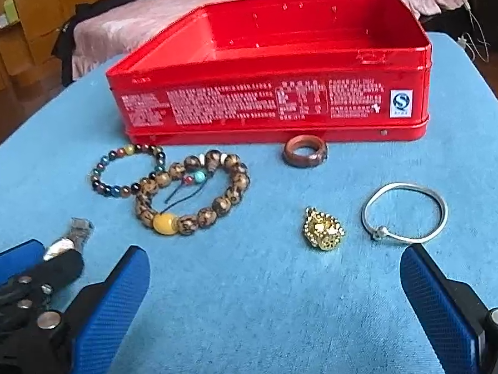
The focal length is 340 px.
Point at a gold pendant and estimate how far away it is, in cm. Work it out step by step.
Location: (322, 230)
Edges: (303, 223), (342, 238)
Size in pixels = sqrt((342 - 303)^2 + (238 - 223)^2) = 42 px
Physical size ≈ 2.2 cm
Depth = focal length * physical size / size in pixels = 340 * 2.2 / 42 = 17.8 cm
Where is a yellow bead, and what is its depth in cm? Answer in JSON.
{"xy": [164, 225], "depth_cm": 18.6}
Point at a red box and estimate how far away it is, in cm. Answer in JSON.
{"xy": [328, 64], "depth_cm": 20.5}
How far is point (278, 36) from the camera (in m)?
0.42
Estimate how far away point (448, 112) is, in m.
0.25
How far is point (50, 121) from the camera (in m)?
0.36
